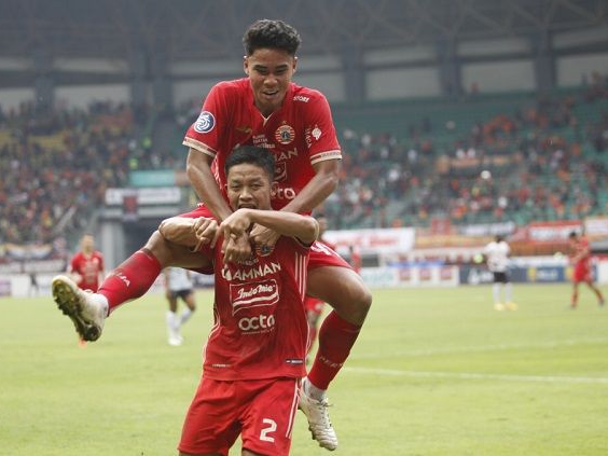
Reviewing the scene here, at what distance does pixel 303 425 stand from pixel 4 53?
59243mm

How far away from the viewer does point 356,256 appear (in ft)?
134

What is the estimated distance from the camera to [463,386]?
1356cm

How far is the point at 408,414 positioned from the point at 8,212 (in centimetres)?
4933

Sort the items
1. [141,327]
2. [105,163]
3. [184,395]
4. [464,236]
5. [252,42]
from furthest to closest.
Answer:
[105,163]
[464,236]
[141,327]
[184,395]
[252,42]

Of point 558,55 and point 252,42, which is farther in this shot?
point 558,55

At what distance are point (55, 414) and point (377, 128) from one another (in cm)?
5449

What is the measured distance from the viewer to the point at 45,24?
66.3m

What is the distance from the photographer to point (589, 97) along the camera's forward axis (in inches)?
2417

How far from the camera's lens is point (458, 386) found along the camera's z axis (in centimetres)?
1358

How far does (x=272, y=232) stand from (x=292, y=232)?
11 cm

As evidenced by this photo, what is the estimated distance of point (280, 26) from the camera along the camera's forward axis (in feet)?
20.5

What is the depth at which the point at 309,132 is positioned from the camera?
21.8 feet

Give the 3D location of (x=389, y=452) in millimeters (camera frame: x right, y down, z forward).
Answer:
(696, 1821, 9051)

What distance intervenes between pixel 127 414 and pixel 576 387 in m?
5.25

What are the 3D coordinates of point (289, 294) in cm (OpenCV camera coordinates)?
(-8, 37, 614)

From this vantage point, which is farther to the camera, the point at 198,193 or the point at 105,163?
the point at 105,163

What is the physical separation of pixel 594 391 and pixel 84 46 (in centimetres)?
5911

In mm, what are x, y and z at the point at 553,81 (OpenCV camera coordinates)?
(14298, -8405, 64194)

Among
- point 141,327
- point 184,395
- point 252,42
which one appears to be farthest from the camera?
point 141,327

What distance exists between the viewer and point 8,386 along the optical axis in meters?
14.5

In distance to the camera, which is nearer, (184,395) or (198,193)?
(198,193)

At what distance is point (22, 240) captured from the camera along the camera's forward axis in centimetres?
5578
